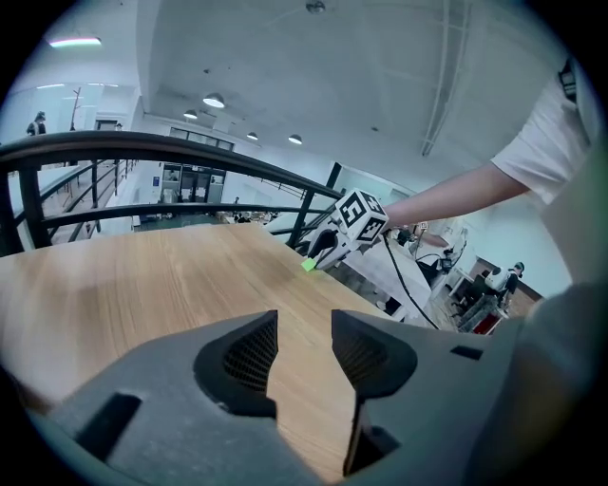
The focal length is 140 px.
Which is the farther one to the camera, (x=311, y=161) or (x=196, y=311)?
(x=311, y=161)

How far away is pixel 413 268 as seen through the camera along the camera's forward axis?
0.938m

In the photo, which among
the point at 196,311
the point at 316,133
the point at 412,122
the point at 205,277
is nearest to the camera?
the point at 196,311

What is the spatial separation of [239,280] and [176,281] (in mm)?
135

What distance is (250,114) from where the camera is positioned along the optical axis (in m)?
4.284

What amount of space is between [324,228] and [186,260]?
34.0cm

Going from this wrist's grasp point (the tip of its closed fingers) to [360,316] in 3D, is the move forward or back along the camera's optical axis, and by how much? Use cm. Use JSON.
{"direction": "back", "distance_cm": 3.2}

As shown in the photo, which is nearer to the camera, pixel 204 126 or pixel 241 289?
pixel 241 289

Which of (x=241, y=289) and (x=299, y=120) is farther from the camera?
(x=299, y=120)

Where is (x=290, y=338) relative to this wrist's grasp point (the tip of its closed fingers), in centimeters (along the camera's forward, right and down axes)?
(11.5, -3.3, 12.3)

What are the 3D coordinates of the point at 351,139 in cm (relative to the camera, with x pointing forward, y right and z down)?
(399.7, 155.3, -329.6)

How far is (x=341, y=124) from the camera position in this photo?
3.608 m

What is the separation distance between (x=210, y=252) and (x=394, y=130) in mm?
4883

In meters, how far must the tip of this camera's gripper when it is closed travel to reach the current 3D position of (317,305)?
0.239

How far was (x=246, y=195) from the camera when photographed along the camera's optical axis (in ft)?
20.454

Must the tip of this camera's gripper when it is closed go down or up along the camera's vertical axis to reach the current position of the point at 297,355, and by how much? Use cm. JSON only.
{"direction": "down", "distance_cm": 14.0}

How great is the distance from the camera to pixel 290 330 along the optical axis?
0.239 metres

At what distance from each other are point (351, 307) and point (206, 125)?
7040 mm

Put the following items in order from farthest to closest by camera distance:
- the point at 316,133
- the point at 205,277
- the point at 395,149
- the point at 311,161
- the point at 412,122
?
the point at 311,161
the point at 316,133
the point at 395,149
the point at 412,122
the point at 205,277

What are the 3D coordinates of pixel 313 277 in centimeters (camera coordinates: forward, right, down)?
(42.3, 2.9, 11.5)

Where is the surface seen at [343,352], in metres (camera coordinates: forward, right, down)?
(0.079, 0.026, 0.075)

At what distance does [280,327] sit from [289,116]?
5.747 metres

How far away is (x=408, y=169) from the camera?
3777mm

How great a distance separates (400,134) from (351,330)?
16.366ft

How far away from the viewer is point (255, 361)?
64 millimetres

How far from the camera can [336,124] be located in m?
3.680

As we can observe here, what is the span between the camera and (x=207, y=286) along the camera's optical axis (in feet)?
0.825
